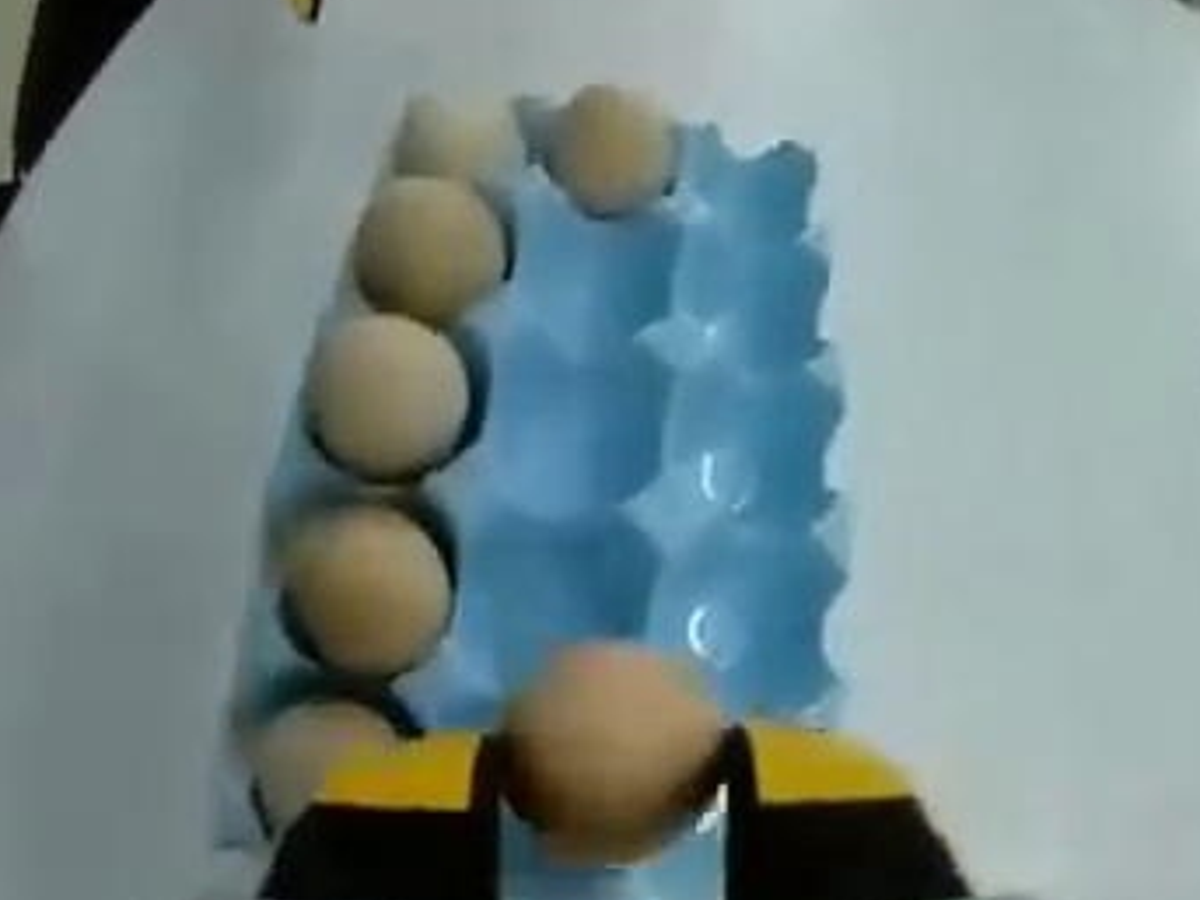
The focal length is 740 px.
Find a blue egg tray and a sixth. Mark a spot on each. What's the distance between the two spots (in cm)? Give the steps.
Blue egg tray: pixel (729, 442), depth ≈ 20.3 cm
Sixth: pixel (610, 148), depth ≈ 22.0 cm
Difference in the image plane ≈ 9.5 cm
Depth difference = 22.0 - 20.3 = 1.7 cm
Total distance = sqrt(difference in the image plane^2 + depth difference^2) = sqrt(9.5^2 + 1.7^2) = 9.7 cm
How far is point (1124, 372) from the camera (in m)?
0.26
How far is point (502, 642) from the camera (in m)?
0.17
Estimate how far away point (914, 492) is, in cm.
22.6
